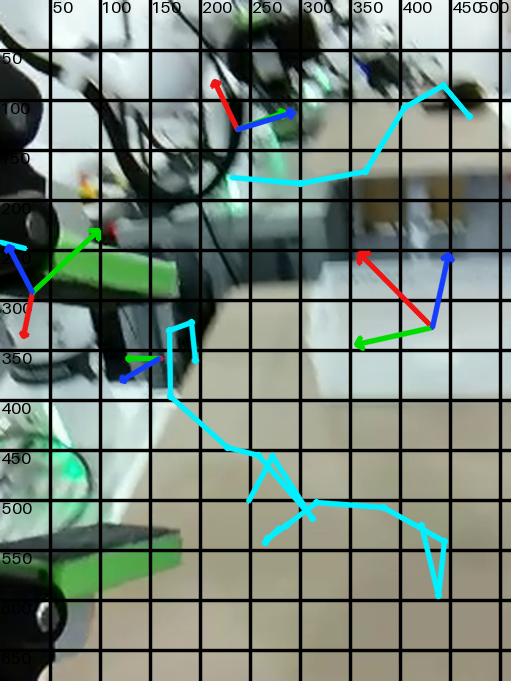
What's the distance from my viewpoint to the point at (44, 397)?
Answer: 0.921 m
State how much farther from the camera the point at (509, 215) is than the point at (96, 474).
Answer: 2.632 m
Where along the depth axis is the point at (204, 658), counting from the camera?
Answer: 0.479 m
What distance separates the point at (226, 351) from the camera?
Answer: 0.900 m
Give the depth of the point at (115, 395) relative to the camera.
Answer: 1.064 m
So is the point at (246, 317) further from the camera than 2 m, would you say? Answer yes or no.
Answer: No
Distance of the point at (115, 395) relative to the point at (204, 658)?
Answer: 0.626 m
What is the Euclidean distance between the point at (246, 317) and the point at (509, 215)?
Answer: 2.970 m
